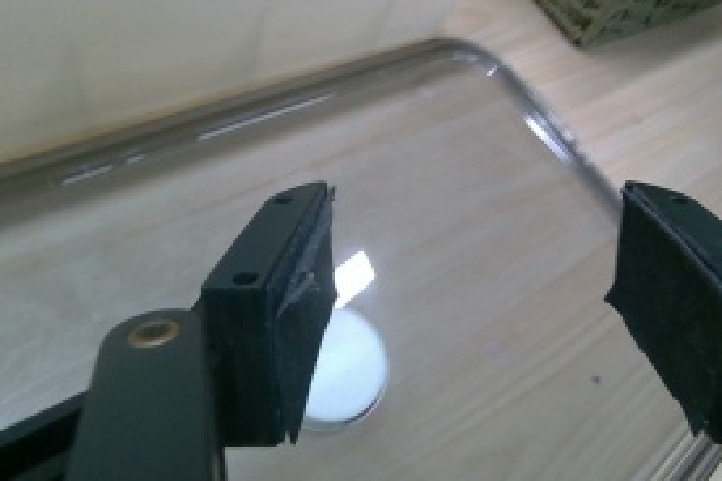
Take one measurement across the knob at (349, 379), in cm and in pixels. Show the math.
Physical span ≈ 3.4 cm
Opposite edges: (338, 425), (365, 316)
Apparent span = √((365 − 338)² + (425 − 316)²) = 112 px
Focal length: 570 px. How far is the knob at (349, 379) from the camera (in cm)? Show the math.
Depth = focal length × physical span ÷ apparent span = 570 × 3.4 ÷ 112 = 17.3 cm
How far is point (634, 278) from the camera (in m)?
0.097
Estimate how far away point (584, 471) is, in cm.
18.6
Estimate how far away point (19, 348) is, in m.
0.152
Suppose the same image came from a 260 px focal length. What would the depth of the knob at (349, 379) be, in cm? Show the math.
Depth = focal length × physical span ÷ apparent span = 260 × 3.4 ÷ 112 = 7.9 cm
